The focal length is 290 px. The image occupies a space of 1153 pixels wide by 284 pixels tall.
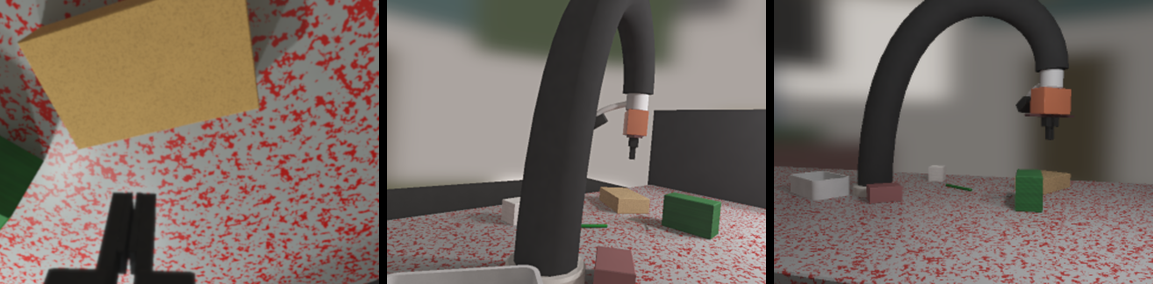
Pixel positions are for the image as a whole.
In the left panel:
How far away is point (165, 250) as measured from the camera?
31.0cm

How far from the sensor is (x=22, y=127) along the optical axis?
8.38 inches

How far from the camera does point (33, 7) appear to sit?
16.5 cm

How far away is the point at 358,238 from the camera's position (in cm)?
30.6

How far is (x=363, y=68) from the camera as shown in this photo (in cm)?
20.0

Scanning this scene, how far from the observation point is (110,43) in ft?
0.48

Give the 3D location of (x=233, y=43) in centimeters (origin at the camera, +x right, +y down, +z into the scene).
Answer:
(2.2, -5.2, 15.1)

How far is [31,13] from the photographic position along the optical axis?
0.17 m

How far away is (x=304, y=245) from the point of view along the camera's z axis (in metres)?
0.31

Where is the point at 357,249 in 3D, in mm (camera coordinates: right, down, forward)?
(171, 110, 316)
